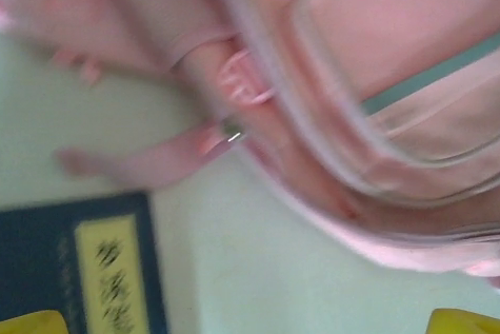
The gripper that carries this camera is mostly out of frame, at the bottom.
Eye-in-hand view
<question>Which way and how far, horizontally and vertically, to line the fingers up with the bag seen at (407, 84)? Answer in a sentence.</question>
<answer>The horizontal and vertical correction to target the bag seen at (407, 84) is 96 millimeters right and 16 millimeters up.</answer>
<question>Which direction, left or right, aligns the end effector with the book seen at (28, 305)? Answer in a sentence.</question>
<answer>Measured against the claw, the book seen at (28, 305) lies left.</answer>
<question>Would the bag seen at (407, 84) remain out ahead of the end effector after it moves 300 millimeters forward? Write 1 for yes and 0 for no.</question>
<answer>0</answer>
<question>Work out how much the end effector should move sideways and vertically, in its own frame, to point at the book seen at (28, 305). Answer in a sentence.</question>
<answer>To center the book seen at (28, 305) on the tool axis, the gripper moves 115 millimeters left and 85 millimeters down.</answer>
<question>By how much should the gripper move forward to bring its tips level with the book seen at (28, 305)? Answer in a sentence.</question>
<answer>Ignoring sideways offset, the book seen at (28, 305) is ahead of the fingertips along the gripper's axis by 98 millimeters.</answer>
